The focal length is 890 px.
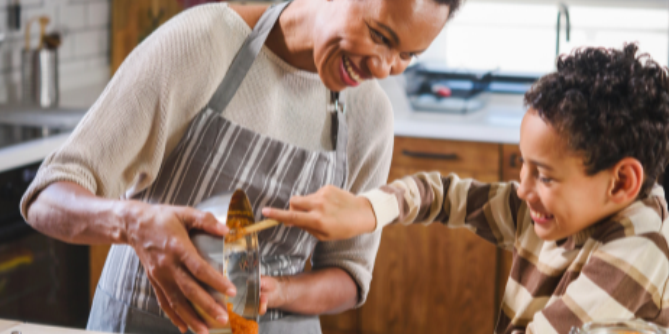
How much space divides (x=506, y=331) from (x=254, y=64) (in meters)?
0.54

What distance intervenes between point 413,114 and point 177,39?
197 cm

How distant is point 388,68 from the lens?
1.23m

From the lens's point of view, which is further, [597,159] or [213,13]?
[213,13]

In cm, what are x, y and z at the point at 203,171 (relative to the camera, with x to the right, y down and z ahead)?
(-19, 1, 131)

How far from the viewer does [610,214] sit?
1.16 m

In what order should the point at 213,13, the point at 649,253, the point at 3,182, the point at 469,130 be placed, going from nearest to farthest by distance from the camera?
the point at 649,253 < the point at 213,13 < the point at 3,182 < the point at 469,130

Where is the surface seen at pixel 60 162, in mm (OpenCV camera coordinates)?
(-363, -6, 1178)

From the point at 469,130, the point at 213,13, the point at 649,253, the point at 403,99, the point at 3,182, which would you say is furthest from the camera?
the point at 403,99

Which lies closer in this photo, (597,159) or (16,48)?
(597,159)

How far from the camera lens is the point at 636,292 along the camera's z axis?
3.45 feet

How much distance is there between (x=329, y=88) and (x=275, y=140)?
4.5 inches

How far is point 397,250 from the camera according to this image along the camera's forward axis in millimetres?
3044

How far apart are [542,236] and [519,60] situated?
242 cm

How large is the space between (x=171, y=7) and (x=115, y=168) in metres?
2.57

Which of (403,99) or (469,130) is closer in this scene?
(469,130)

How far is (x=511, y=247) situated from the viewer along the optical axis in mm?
1356

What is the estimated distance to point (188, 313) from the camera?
0.99m

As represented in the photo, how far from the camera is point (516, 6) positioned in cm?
347

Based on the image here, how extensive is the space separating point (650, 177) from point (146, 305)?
74cm

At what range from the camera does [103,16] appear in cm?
358

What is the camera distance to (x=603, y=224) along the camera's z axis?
45.1 inches

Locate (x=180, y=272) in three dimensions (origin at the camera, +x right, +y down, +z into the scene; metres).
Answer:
(-0.17, 0.12, 0.97)
